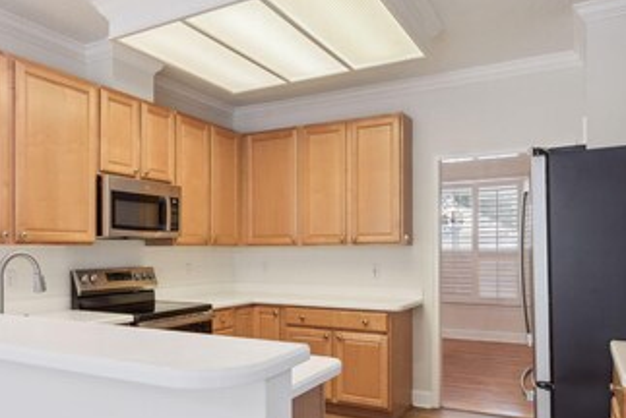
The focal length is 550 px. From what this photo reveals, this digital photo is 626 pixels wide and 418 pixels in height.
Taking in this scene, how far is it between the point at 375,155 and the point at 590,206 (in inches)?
86.9

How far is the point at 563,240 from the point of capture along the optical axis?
248 cm

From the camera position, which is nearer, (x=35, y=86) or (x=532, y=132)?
(x=35, y=86)

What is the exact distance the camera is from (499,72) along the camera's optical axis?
14.6 ft

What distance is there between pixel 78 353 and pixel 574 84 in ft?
13.2

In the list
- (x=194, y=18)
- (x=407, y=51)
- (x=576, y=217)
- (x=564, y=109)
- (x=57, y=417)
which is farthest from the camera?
(x=564, y=109)

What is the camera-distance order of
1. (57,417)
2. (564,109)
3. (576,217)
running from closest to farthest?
1. (57,417)
2. (576,217)
3. (564,109)

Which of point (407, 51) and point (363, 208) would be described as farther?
point (363, 208)

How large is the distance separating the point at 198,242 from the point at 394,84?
2076 millimetres

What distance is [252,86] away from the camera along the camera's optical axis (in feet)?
13.3

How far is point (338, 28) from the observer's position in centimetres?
317

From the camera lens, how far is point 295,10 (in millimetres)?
2929

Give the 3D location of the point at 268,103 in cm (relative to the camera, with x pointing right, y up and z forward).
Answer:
(-44, 97, 531)

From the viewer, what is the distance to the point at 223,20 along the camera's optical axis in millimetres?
3001

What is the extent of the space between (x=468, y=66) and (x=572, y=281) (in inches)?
96.5

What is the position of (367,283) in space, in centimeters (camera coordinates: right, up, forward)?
(45, -66, 477)

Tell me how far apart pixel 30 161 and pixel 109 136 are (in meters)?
0.67

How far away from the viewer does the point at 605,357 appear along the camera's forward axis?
7.80 ft

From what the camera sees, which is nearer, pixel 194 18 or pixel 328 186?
pixel 194 18

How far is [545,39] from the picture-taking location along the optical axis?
396 cm

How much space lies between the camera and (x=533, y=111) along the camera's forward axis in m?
4.36

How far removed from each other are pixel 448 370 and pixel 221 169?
3306 millimetres

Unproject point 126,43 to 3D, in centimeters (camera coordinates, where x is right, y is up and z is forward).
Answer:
(-110, 95, 327)
